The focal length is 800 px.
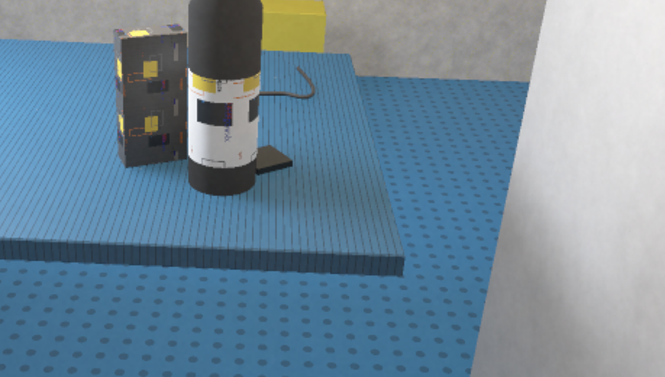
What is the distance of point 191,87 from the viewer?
0.95 m

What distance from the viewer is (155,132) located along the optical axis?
1.04 meters

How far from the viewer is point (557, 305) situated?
142.4 centimetres

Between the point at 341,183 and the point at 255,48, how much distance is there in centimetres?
22.5

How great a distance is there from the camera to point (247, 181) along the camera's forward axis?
3.315 feet

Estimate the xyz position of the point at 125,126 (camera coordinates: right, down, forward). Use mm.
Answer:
(-268, -80, 1016)

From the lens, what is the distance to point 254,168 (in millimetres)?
1019

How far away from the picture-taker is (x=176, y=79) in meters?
1.02

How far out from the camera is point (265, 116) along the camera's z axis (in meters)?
1.23

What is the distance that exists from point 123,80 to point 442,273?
1542mm

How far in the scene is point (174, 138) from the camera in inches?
41.64

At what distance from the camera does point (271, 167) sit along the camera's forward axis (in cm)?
106.7

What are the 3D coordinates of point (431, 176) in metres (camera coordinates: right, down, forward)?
(0.347, -0.045, 2.907)

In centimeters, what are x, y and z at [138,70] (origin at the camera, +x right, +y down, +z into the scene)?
(-24.4, -14.9, 98.9)

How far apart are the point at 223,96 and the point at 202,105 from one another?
0.102 feet
